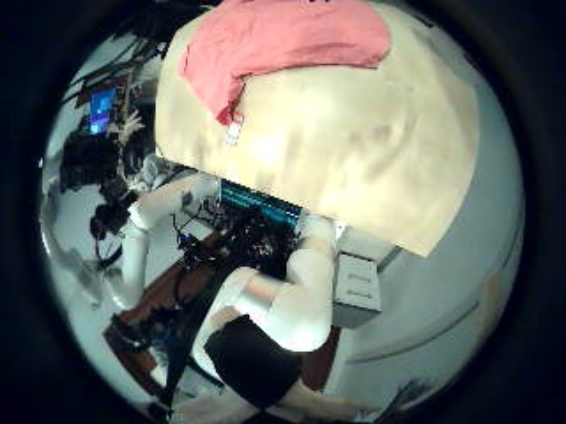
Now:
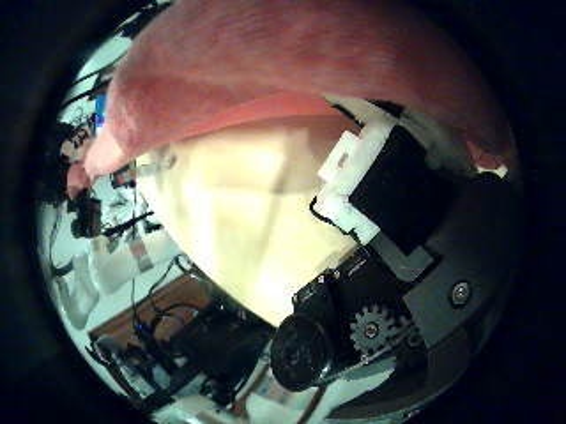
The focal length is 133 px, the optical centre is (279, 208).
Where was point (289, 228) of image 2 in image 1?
[303, 125]
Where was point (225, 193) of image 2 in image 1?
[271, 118]
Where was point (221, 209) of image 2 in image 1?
[268, 126]
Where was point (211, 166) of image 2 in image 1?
[262, 107]
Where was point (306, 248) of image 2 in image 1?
[311, 132]
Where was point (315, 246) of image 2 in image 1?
[314, 130]
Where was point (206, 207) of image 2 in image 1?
[256, 129]
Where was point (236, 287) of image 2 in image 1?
[271, 179]
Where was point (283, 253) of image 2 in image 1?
[301, 138]
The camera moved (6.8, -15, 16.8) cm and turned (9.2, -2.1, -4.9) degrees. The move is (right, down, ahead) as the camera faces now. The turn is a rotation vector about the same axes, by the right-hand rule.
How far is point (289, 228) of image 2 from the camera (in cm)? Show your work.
Match in image 1: (303, 125)
Lens distortion: too large to triangulate
Depth by eye ≈ 11.6 cm
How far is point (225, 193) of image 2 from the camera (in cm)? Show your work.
Match in image 1: (271, 118)
Lens distortion: too large to triangulate
Depth by eye ≈ 14.1 cm
